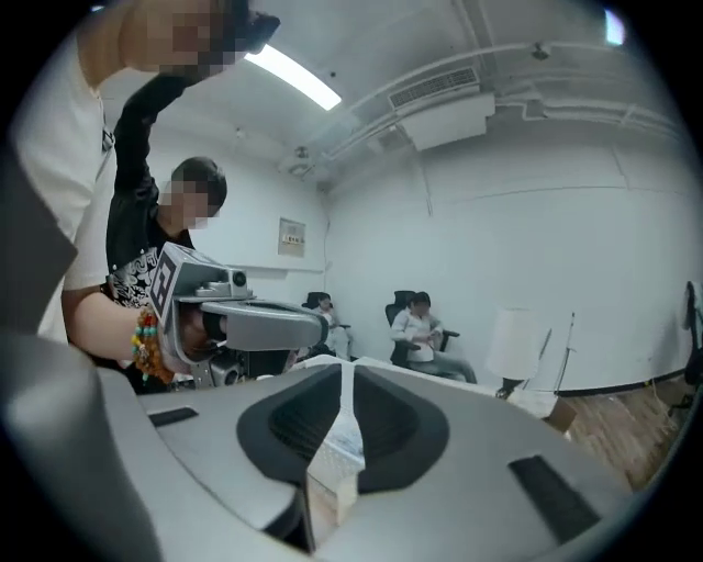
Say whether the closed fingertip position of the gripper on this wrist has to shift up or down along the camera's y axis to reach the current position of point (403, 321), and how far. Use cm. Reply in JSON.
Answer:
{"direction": "down", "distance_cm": 31.0}

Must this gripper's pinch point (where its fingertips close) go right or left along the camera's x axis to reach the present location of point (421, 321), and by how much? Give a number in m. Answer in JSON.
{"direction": "right", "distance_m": 0.653}

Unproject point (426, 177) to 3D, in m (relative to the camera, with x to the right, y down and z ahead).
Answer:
(0.918, -1.252, 1.715)

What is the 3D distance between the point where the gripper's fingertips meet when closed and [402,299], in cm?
164.2

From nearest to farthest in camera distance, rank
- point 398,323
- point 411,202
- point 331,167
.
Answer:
point 398,323, point 411,202, point 331,167

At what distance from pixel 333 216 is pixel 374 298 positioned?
1.543 metres

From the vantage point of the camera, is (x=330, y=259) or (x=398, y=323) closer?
(x=398, y=323)

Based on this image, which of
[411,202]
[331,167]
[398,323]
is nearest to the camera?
[398,323]

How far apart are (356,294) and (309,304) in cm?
72.5

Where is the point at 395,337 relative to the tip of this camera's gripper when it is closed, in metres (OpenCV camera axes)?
(0.389, 0.426, 1.229)

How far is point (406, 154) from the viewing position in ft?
6.104

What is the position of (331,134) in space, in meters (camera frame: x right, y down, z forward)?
(-0.239, -1.804, 1.649)

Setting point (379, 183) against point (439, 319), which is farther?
point (379, 183)

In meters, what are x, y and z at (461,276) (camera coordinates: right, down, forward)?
(1.116, -0.048, 1.488)

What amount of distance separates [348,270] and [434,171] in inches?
68.18

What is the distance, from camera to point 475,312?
4.552ft

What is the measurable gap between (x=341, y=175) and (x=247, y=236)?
177.8 cm

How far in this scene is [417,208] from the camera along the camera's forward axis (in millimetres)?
1796

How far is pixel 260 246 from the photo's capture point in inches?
77.46

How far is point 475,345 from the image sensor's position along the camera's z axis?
1.359 meters

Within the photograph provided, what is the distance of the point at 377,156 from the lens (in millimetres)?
2048

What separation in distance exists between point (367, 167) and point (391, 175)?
1.632 feet

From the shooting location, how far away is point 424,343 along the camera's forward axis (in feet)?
4.271

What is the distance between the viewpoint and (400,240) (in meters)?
1.937

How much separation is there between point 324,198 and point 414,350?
274.2 cm

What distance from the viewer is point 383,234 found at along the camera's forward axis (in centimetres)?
208.8

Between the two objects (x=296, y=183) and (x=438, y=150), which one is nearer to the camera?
(x=438, y=150)
